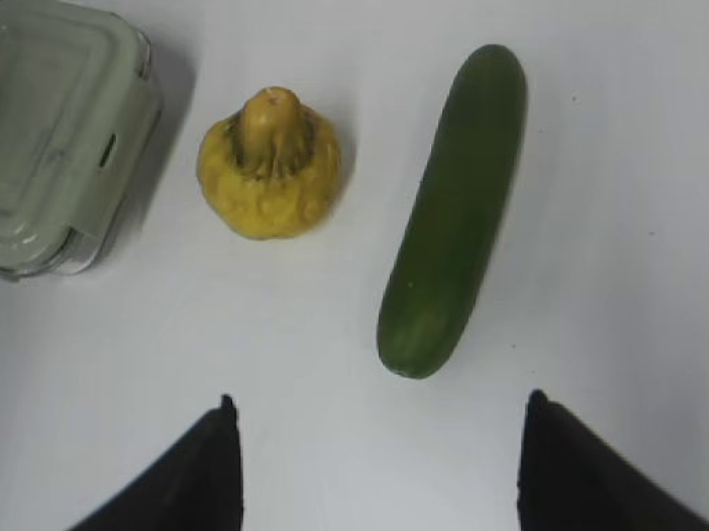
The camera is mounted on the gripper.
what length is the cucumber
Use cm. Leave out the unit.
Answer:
18.2
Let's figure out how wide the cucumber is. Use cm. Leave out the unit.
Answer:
4.3
